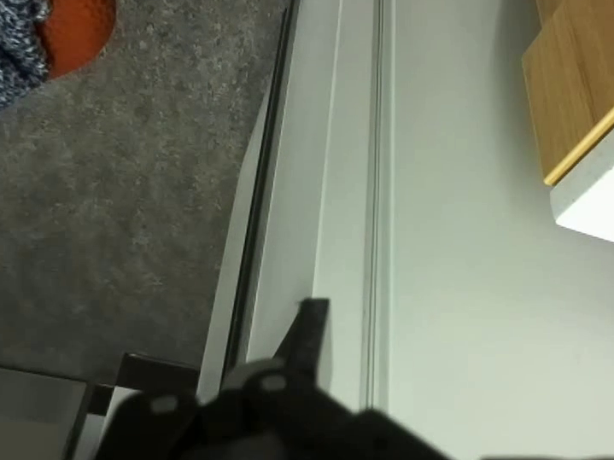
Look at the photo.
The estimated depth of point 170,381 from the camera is 237.4 cm.
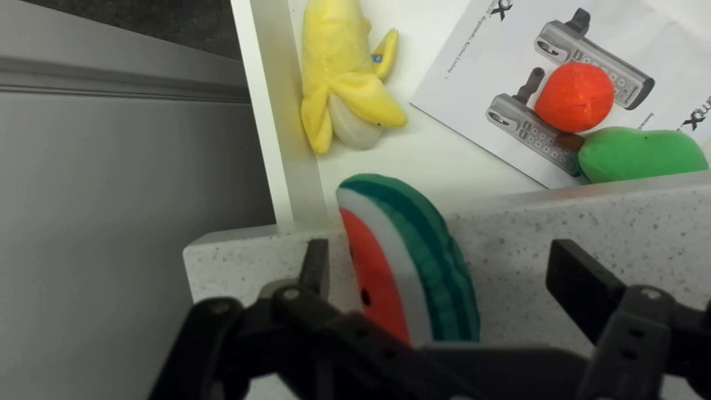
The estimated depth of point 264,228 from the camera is 22.3 cm.
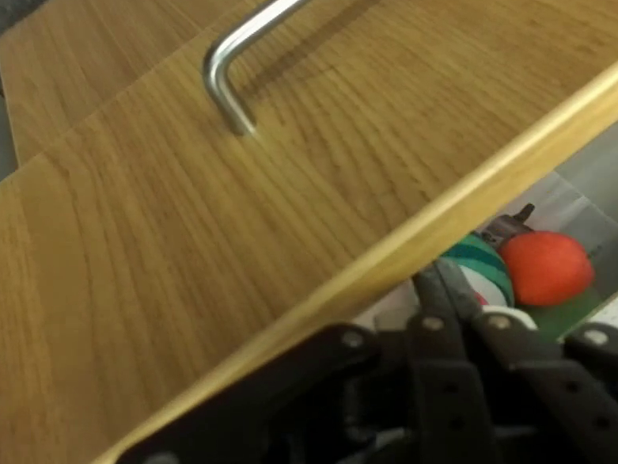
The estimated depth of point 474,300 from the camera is 14.1 cm.
